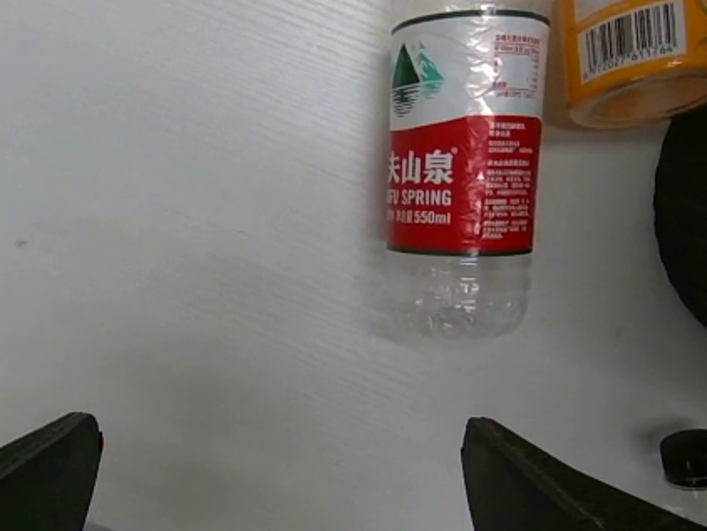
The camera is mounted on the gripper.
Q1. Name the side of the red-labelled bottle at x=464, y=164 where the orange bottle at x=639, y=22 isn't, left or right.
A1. Left

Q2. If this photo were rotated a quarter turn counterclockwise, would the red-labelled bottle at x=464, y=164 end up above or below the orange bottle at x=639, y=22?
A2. Below

